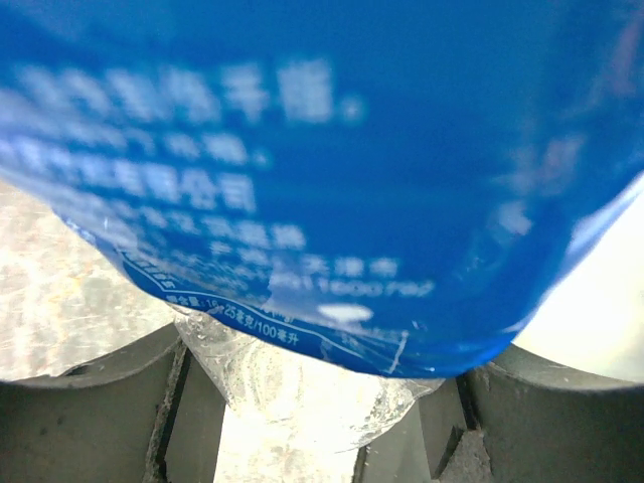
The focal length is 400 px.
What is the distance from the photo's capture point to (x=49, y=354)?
13.76 inches

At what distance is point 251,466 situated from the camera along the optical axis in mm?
357

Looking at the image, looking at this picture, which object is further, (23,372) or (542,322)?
(542,322)

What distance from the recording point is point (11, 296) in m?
0.355

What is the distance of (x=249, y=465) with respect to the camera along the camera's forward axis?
35.7 centimetres

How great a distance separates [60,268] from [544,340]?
1.635ft

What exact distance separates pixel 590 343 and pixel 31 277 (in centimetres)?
57.8

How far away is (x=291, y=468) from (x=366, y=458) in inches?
2.83

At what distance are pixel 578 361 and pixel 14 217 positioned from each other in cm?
59.4

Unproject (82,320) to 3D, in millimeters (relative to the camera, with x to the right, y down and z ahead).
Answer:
(-227, 71, 360)

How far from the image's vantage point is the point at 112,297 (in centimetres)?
36.8

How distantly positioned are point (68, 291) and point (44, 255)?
0.042 meters

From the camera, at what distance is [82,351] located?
0.354 m

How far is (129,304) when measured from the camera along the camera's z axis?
0.369 m

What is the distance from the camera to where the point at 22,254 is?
363mm

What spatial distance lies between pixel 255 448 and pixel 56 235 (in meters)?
0.274

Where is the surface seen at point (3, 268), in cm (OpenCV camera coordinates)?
(-29.8, 2.3, 35.8)

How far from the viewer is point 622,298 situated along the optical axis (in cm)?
45.5

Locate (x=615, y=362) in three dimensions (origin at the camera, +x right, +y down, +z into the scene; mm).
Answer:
(321, 133, 435)
